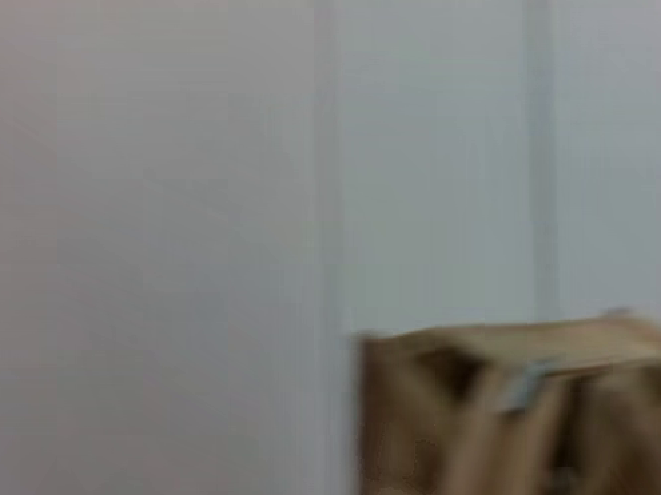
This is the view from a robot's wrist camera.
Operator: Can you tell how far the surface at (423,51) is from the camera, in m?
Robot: 0.783 metres
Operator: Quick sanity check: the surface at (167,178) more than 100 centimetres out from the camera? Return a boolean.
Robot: false
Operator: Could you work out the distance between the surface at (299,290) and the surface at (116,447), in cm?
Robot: 19.8 centimetres
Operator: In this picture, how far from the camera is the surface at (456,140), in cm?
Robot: 81.9 centimetres
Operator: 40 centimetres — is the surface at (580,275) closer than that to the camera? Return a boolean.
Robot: false
